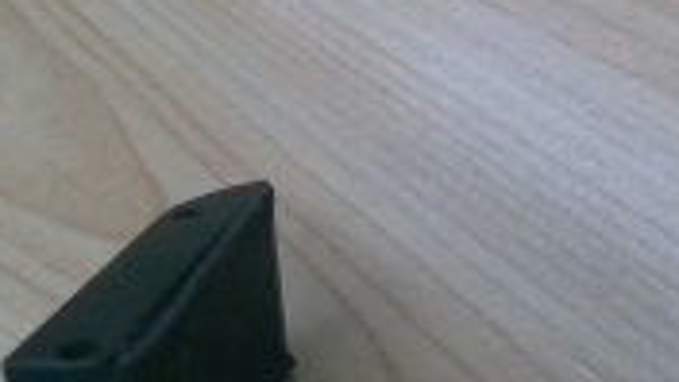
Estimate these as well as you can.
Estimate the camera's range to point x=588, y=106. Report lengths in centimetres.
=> 11.5 cm.
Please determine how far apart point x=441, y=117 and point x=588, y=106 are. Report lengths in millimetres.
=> 21 mm.
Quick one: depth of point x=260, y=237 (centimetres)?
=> 8.6 cm.
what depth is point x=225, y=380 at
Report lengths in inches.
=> 3.1 in.
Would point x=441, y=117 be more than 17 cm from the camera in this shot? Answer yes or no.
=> No.
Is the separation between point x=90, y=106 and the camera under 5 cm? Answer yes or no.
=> No.
